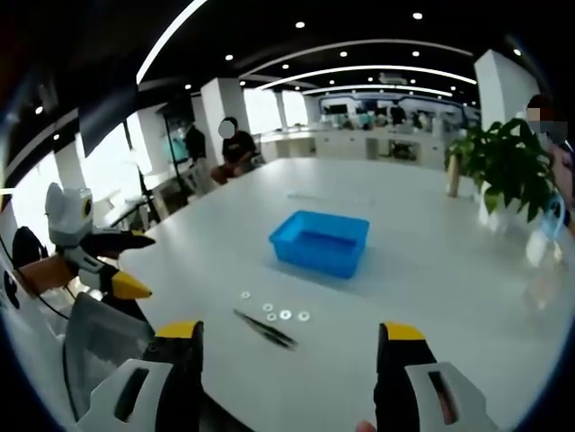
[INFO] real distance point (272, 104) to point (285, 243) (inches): 220.6
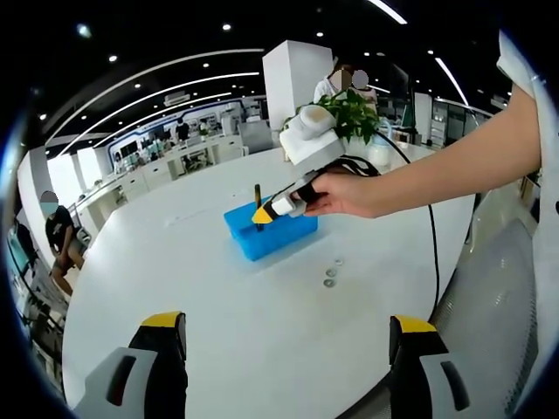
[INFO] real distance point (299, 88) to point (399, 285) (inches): 123.6
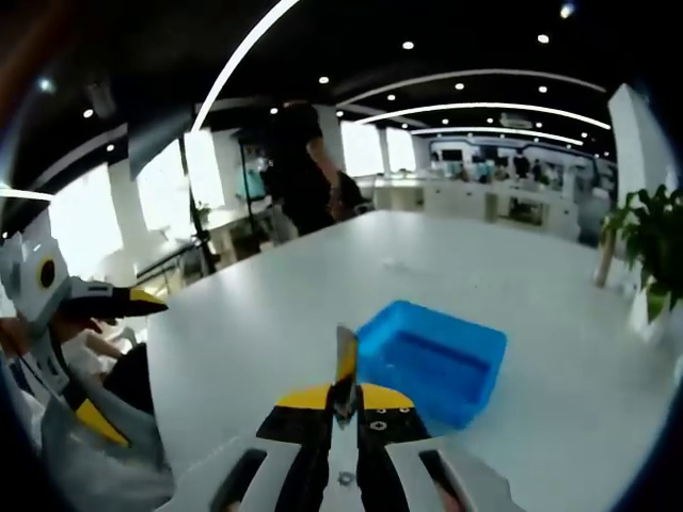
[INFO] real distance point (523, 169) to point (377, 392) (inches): 214.5
